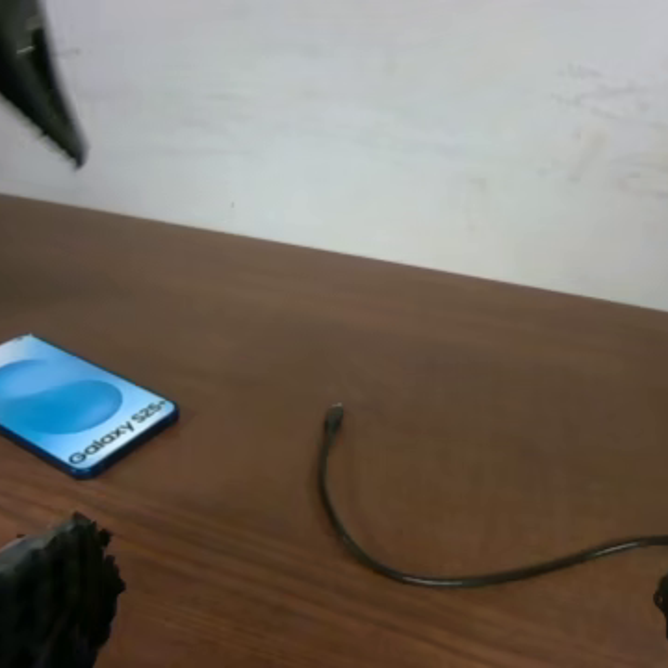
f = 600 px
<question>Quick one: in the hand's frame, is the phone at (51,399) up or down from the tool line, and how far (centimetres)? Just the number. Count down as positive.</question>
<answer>13.1</answer>
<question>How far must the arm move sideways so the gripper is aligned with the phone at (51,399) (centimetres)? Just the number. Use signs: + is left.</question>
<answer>22.7</answer>
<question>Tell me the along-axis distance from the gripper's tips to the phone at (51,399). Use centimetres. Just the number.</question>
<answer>26.2</answer>
